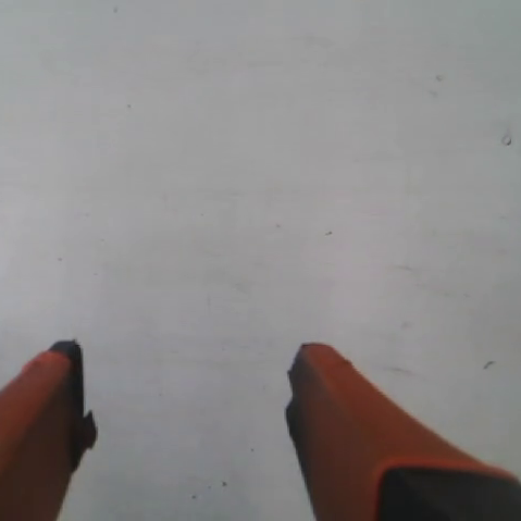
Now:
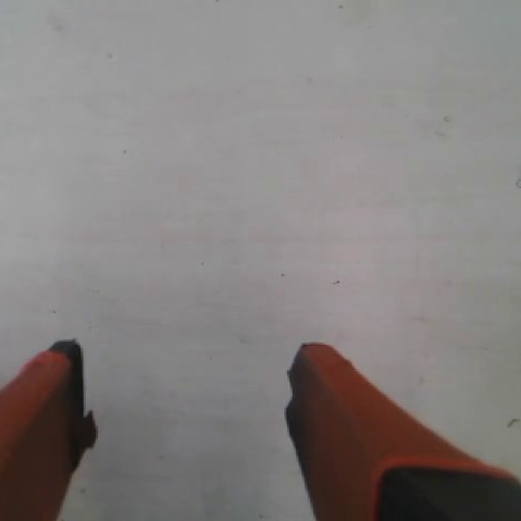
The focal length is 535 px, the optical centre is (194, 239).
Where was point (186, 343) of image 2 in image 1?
[183, 284]
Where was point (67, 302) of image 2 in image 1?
[70, 246]
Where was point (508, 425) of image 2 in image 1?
[483, 362]
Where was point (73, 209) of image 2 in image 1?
[76, 156]
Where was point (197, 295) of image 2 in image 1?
[194, 239]
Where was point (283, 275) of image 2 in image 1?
[276, 221]
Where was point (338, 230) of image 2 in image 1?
[330, 178]
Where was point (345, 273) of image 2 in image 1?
[335, 219]
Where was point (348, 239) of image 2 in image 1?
[339, 187]
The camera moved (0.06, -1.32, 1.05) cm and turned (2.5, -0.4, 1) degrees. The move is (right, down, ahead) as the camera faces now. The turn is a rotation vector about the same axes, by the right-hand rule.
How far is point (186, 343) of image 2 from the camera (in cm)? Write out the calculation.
In image 1: (183, 284)
Lens distortion: small
Without the rotation = (183, 284) rotated by (-2.5, 0.4, -1) degrees = (188, 308)
Parallax in y = 308 - 343 = -35 px
Pixels from centre = 308 - 239 = 69 px
Depth = (focal length · move down - pixels from centre · move ahead) / parallax = (535 · (-1.32) - 69 · 1.05) / (-35) = (-706.2 - 72.45) / (-35) = -778.65 / (-35) = 22.2 cm
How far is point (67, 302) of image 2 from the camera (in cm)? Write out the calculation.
In image 1: (70, 246)
Lens distortion: small
Without the rotation = (70, 246) rotated by (-2.5, 0.4, -1) degrees = (74, 271)
Parallax in y = 271 - 302 = -31 px
Pixels from centre = 271 - 239 = 32 px
Depth = (focal length · move down - pixels from centre · move ahead) / parallax = (535 · (-1.32) - 32 · 1.05) / (-31) = (-706.2 - 33.6) / (-31) = -739.8 / (-31) = 23.9 cm
